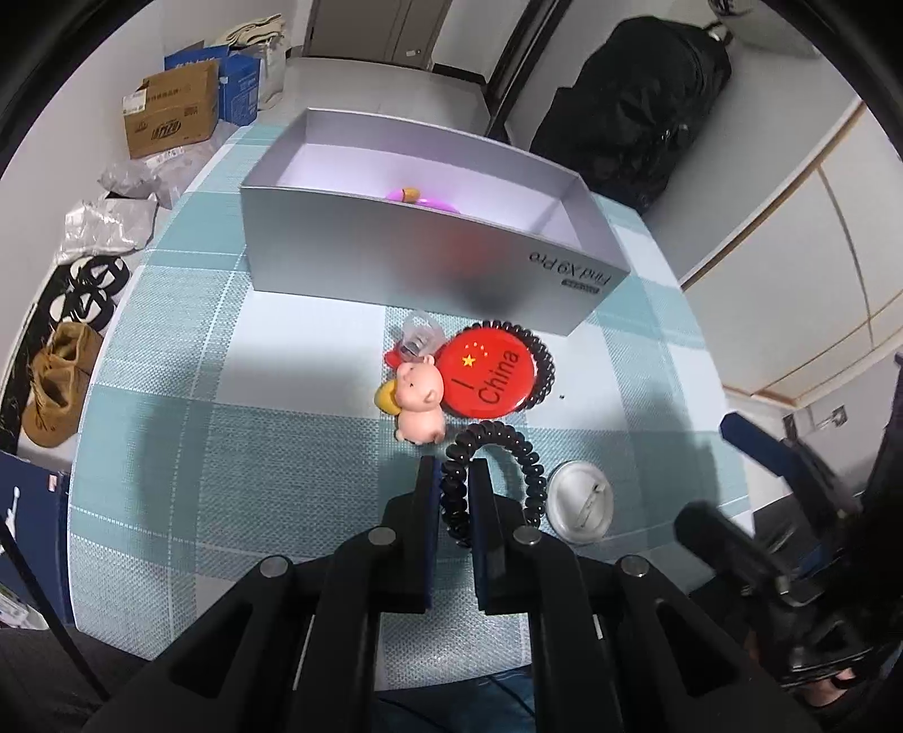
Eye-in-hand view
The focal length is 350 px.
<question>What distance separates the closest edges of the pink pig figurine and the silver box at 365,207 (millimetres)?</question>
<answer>39 mm.</answer>
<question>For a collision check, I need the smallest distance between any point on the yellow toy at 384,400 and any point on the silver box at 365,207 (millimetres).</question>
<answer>44 mm.</answer>
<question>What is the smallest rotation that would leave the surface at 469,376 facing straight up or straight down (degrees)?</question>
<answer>21 degrees.</answer>
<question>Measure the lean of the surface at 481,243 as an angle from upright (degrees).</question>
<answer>1 degree.</answer>
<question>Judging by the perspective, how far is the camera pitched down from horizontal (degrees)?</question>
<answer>56 degrees.</answer>
